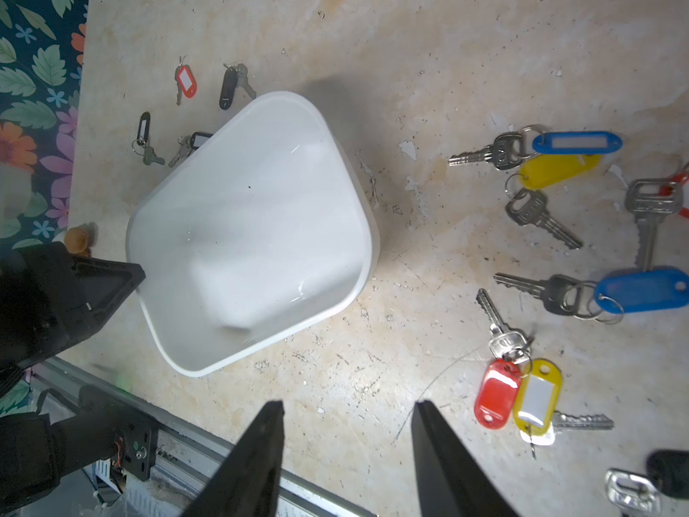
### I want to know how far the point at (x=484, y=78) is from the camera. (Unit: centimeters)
22.7

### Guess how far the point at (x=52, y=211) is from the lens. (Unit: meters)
0.548

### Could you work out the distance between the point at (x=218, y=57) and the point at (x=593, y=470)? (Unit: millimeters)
514

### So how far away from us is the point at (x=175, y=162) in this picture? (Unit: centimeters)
39.1

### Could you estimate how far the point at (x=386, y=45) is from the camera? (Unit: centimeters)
26.4

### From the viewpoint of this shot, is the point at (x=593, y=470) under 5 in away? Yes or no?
No

